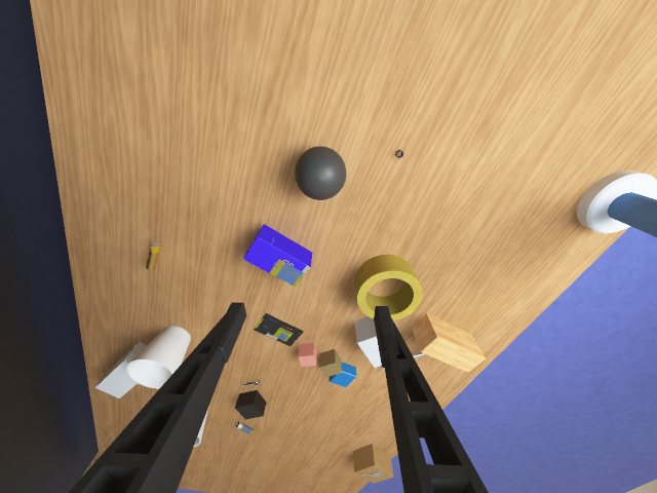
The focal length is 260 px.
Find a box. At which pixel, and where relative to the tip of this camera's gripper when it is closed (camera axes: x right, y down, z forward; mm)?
[279,256], offset (-63, -15, 265)

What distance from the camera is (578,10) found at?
28.0 centimetres

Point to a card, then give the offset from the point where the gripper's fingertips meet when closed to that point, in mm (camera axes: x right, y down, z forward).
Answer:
(278, 330), offset (-91, 138, 402)

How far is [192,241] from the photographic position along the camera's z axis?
16.63 inches

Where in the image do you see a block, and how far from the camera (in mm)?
(447, 343), 452 mm

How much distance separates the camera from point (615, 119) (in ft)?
1.088

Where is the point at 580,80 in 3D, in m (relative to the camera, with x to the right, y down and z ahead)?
(0.302, -0.199, 0.311)

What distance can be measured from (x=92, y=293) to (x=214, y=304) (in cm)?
21.9

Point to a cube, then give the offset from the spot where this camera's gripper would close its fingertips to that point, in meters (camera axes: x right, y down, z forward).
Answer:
[307, 354], offset (-0.033, 0.185, 0.396)

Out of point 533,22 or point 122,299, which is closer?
point 533,22

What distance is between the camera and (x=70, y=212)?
15.68 inches

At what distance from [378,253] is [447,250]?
0.113 m

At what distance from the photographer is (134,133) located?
34.3 centimetres

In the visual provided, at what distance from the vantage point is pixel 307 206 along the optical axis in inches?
15.42

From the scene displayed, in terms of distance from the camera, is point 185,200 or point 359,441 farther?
point 359,441

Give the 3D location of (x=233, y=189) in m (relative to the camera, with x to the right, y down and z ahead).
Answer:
(-0.139, -0.083, 0.379)

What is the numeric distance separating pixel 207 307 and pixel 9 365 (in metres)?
0.356

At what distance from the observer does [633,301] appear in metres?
1.627

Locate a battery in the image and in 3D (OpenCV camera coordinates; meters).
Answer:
(153, 255), at (-0.283, 0.014, 0.419)

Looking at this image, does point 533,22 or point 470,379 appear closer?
point 533,22

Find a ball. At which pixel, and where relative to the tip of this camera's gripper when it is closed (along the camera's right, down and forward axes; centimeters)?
(320, 173), offset (-0.1, -11.4, 18.5)

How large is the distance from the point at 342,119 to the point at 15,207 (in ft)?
1.653

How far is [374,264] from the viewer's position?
416mm
